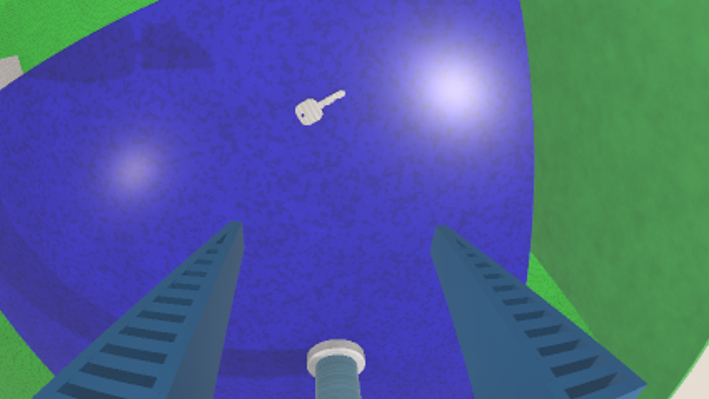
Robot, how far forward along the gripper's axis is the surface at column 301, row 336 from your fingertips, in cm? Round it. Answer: 25 cm
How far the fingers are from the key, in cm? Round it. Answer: 25 cm
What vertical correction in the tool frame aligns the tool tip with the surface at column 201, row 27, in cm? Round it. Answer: up by 8 cm
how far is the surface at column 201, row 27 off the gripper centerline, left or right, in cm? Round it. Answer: left by 12 cm
